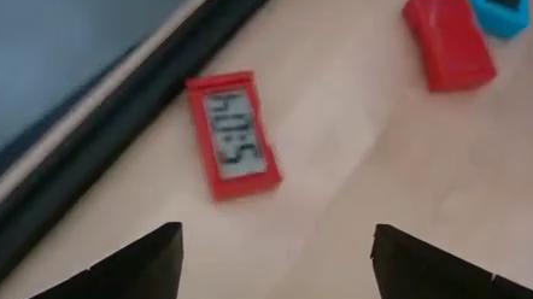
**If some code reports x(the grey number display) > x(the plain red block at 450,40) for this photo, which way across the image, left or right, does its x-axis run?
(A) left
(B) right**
A

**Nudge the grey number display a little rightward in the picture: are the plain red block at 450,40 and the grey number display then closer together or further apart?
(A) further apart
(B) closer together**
B

